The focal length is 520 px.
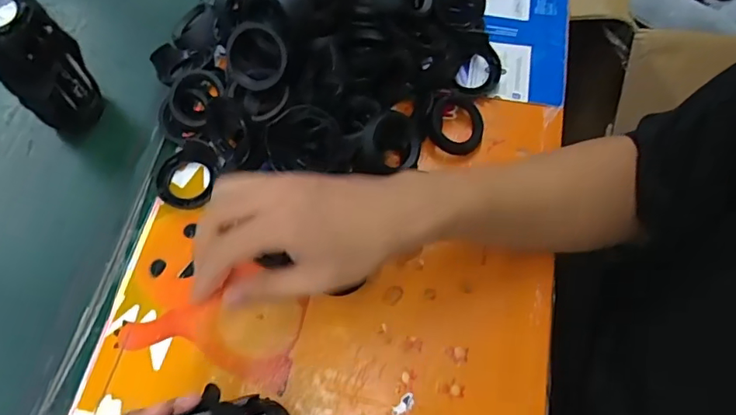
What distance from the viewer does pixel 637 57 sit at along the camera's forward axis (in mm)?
663

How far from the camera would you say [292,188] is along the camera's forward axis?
13.83 inches

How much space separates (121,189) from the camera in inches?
23.83

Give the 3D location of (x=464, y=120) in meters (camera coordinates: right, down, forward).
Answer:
(0.099, -0.089, 0.528)

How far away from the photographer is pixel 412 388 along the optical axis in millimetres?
421

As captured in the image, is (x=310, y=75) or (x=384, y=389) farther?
(x=310, y=75)

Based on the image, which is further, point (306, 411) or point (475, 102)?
point (475, 102)

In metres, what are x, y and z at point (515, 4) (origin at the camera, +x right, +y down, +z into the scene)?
(0.168, -0.232, 0.591)

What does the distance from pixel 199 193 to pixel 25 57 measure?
0.181 meters

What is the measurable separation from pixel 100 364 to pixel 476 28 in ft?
1.537

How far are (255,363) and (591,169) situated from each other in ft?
1.052

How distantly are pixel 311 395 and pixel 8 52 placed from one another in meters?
0.378

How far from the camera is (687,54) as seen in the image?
65.4 cm

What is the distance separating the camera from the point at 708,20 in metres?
0.768

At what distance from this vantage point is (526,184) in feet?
1.353

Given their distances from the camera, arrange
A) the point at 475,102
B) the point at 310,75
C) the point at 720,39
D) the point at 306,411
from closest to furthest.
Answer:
the point at 306,411 < the point at 310,75 < the point at 475,102 < the point at 720,39

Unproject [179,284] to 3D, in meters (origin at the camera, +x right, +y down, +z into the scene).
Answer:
(-0.167, 0.068, 0.457)

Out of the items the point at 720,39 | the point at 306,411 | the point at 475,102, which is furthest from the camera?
the point at 720,39

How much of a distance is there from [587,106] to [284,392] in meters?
0.581

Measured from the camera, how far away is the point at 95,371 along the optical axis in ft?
1.409

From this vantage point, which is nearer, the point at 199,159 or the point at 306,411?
the point at 306,411

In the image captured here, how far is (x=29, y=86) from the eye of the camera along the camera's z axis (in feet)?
1.531

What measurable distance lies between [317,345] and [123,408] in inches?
6.33
